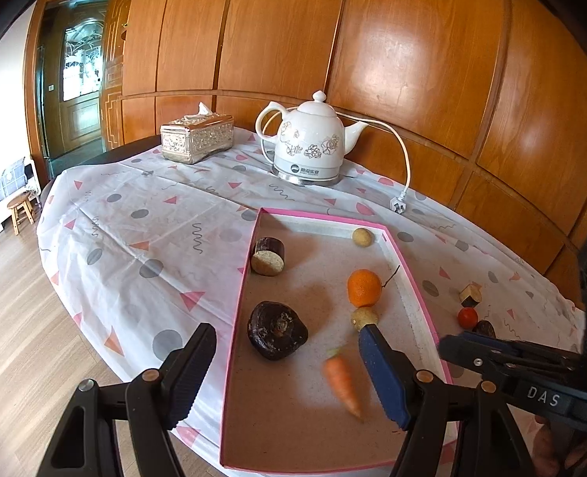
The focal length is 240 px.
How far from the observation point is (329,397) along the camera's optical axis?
0.16m

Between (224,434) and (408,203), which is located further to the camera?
(408,203)

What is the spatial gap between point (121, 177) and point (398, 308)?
22.52 inches

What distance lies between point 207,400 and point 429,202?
0.56 meters

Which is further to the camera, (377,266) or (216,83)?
(216,83)

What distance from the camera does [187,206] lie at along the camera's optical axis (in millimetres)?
357

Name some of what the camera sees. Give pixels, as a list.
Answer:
- tray [246,287]

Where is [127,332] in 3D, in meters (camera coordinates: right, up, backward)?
(-0.160, -0.087, -0.178)

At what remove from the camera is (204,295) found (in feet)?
0.73

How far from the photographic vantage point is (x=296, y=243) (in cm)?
31.1

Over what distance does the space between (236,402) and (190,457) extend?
2.71 inches

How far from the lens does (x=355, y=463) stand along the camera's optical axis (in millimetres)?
112

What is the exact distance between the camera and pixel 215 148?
0.56 m

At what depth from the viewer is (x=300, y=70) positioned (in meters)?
0.51

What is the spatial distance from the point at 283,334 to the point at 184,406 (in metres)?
0.12

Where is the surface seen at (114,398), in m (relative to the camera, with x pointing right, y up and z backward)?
(-0.062, -0.053, -0.051)

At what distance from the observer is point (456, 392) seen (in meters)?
0.06

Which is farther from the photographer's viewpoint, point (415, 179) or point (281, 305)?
point (415, 179)
